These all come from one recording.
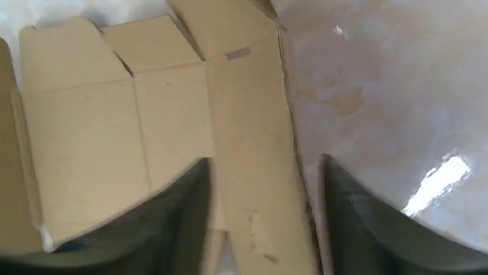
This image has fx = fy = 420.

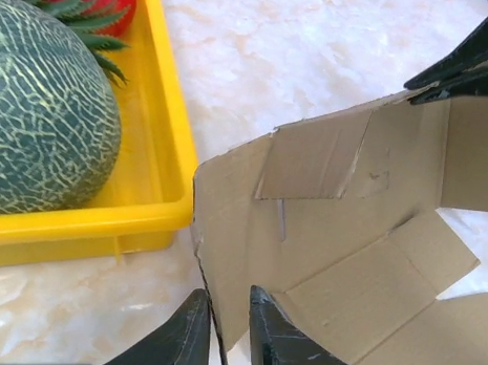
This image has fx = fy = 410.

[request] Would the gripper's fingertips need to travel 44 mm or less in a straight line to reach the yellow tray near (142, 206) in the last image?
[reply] no
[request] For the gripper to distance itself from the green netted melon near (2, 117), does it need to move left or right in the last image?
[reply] right
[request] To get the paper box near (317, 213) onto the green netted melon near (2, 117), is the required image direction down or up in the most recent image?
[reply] up
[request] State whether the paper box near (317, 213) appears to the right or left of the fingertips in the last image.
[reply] right
